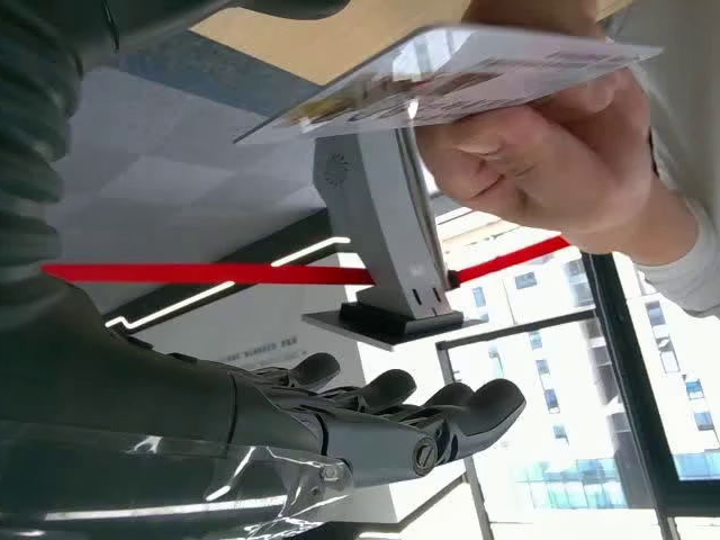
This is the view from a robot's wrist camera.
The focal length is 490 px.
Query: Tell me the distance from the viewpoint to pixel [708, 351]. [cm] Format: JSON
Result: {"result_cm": 301.9}
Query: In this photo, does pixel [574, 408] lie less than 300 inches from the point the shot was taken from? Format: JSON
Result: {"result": true}
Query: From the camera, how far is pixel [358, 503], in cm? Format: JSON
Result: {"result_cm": 327.4}
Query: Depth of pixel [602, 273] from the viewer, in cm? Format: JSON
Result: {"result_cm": 335.8}
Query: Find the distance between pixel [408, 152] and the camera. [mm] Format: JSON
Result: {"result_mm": 1656}
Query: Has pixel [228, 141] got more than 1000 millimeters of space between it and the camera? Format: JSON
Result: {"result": true}
